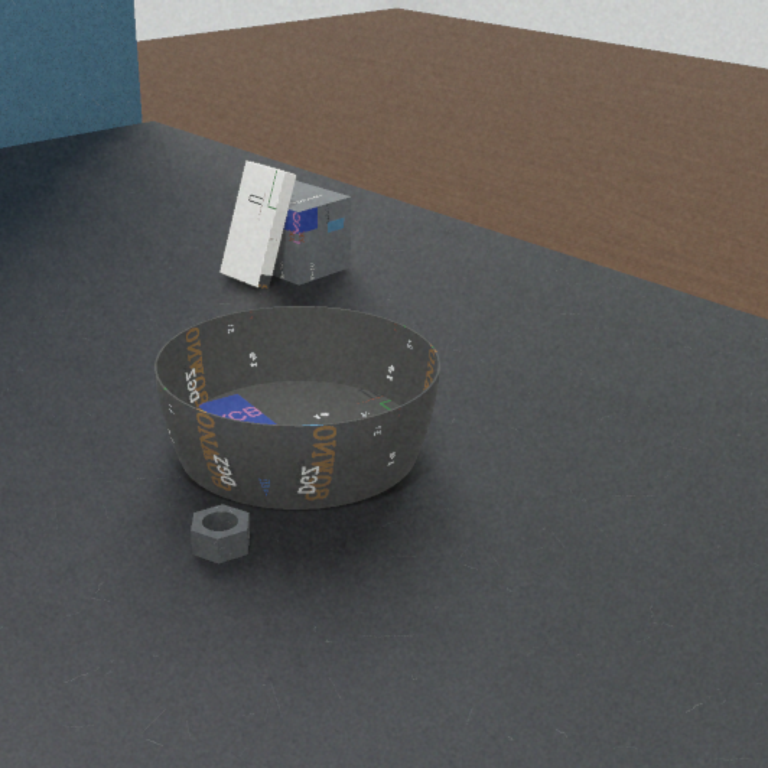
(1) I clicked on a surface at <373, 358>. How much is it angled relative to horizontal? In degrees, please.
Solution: 79
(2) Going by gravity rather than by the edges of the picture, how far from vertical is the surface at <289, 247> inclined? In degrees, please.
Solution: 0
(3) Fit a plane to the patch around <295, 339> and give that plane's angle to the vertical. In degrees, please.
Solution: 9
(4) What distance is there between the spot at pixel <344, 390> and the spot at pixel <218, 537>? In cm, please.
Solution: 17.3
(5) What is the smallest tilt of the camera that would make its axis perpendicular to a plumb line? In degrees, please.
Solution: 26
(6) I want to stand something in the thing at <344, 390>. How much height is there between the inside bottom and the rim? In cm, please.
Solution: 4.4
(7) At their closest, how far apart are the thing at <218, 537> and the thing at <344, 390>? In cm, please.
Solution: 1.9
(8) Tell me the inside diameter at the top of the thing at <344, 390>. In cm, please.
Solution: 14.6
